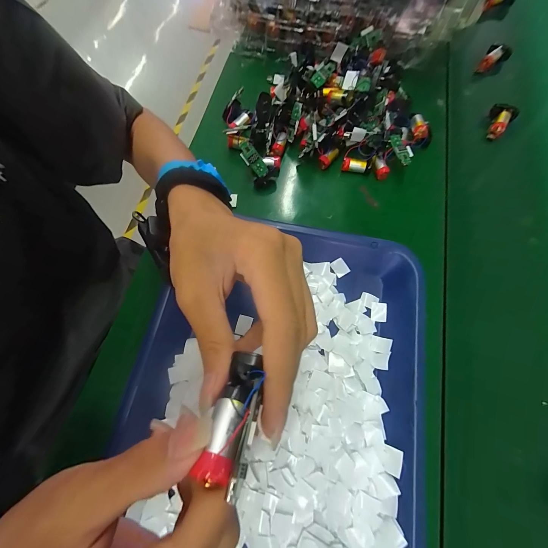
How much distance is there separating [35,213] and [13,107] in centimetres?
8.7

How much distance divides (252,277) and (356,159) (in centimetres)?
28.0

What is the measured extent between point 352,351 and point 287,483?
4.95 inches

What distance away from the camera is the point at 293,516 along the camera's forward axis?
21.3cm

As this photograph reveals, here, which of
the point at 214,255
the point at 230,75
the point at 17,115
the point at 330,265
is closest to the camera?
the point at 214,255

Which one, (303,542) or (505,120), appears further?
(505,120)

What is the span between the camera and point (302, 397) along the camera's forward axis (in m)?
0.243

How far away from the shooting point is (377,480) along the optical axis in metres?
0.218

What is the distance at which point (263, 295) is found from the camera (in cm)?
11.9

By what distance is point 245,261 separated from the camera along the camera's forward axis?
4.95 inches

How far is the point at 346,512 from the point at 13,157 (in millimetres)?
383

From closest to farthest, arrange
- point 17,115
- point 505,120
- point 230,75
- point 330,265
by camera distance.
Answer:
point 17,115 → point 330,265 → point 505,120 → point 230,75

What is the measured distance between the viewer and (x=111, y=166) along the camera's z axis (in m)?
0.300

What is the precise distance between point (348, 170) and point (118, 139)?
268 mm

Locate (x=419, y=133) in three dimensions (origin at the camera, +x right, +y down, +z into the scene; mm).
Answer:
(185, -180, 334)

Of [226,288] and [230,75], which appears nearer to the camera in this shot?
[226,288]

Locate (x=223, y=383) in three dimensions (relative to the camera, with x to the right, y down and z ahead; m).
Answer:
(-0.024, 0.051, 0.122)

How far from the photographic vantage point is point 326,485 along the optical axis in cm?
21.4

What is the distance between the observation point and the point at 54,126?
22.0cm

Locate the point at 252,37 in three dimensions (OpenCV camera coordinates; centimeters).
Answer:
(-3.4, -36.6, 40.6)

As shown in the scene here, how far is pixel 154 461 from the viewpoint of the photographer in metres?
0.099

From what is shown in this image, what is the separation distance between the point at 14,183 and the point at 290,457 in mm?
321
